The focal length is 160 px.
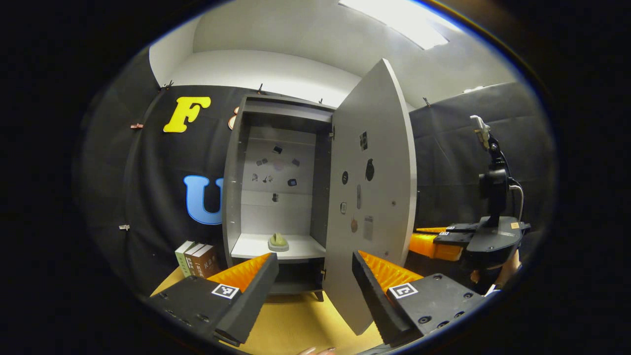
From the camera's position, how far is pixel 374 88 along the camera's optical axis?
327mm

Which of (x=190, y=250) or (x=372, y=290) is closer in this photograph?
(x=372, y=290)

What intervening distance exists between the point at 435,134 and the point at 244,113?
1244mm

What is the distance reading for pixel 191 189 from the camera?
72.0 cm

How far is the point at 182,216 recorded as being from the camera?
26.28 inches

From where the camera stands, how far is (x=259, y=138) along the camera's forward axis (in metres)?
0.80

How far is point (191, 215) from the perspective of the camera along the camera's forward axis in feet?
2.29

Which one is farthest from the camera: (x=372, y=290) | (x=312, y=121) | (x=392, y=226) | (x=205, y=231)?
(x=205, y=231)

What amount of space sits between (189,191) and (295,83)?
4.343ft

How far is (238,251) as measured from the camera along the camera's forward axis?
47.0 centimetres

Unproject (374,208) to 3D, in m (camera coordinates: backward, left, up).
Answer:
(-0.313, -0.130, -0.072)

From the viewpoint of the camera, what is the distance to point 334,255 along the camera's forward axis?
0.47 m

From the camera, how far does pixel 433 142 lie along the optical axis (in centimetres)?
90.1

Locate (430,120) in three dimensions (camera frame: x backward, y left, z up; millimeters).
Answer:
(-926, -929, 536)

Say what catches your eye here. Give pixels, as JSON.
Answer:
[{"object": "table", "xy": [296, 321]}]

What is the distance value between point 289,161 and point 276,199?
24.4cm

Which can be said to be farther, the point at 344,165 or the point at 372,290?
the point at 344,165

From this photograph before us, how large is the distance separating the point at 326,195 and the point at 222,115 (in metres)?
0.91
